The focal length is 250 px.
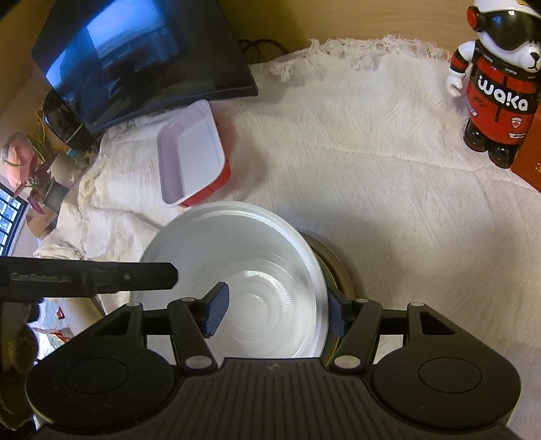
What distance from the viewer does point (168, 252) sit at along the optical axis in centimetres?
16.3

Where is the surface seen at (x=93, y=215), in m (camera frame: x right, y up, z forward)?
(-0.462, 0.030, 0.532)

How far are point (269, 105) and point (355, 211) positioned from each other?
0.711ft

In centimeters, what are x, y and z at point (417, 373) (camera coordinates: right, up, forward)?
(3.4, -3.5, 4.6)

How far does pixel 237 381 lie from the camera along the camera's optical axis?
0.05 m

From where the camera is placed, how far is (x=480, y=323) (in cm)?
18.1

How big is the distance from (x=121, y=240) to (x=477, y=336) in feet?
1.88

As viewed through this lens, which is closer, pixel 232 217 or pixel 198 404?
pixel 198 404

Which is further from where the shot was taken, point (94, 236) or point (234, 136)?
point (94, 236)

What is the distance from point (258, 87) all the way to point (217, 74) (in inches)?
2.79

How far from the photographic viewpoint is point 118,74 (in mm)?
398

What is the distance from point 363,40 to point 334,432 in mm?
410

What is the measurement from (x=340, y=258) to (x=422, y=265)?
0.308 ft

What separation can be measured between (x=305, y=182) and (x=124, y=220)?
1.150ft

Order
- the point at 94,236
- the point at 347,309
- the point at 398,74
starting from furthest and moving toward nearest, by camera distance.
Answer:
1. the point at 94,236
2. the point at 398,74
3. the point at 347,309

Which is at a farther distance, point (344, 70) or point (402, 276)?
point (344, 70)

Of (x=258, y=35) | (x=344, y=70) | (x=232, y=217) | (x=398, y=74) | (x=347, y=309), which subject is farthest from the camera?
(x=258, y=35)

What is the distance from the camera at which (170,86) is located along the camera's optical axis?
1.272ft

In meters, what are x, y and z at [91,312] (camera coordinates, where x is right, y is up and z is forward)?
(-0.348, -0.164, 0.374)

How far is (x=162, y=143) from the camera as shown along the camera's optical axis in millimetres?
390

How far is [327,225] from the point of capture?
0.30 meters

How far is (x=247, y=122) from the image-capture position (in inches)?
14.40

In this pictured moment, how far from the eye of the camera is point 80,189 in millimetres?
598
